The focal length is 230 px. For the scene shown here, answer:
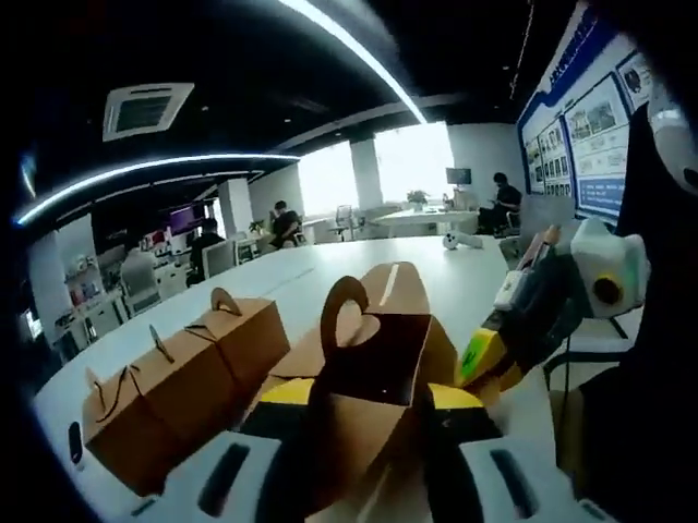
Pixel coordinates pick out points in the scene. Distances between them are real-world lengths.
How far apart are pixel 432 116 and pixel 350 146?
187.9 cm

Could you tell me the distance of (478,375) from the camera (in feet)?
0.450

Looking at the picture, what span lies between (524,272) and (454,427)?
12.8cm

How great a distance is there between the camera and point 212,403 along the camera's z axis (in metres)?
0.166

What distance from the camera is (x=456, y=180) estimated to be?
3803mm

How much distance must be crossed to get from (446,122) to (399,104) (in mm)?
1077

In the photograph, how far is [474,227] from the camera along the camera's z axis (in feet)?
7.950

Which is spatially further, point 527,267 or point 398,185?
point 398,185

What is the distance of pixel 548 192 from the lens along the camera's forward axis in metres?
2.163

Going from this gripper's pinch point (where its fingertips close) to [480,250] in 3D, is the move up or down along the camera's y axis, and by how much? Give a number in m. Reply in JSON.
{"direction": "up", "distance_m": 0.145}

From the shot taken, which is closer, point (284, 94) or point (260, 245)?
point (284, 94)

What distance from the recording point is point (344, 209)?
15.619 feet

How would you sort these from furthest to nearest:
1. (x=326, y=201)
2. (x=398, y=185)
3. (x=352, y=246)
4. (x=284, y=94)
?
(x=326, y=201) > (x=398, y=185) > (x=284, y=94) > (x=352, y=246)

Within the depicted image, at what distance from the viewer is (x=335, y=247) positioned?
1058mm

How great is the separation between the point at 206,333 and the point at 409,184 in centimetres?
466.2

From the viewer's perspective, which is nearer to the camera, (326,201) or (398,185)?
(398,185)

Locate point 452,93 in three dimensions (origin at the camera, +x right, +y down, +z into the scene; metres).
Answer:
(1.367, -2.990, 2.585)

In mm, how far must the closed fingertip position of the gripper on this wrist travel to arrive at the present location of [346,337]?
26

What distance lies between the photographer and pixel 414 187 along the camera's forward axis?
4274mm

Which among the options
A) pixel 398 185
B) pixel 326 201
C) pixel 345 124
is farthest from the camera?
pixel 326 201

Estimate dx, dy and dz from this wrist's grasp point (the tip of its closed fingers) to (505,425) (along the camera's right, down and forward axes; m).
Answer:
(0.119, 0.072, 0.014)

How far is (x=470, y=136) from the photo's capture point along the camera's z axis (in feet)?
11.311

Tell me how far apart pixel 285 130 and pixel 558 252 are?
4.544m

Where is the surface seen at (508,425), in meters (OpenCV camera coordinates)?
(0.120, 0.122, 0.137)

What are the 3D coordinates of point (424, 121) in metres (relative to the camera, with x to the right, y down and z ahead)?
(1.095, -2.984, 3.487)

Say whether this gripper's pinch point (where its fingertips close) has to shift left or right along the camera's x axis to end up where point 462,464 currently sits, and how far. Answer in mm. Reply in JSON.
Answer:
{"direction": "right", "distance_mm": 32}

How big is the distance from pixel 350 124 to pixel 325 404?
485.0 cm
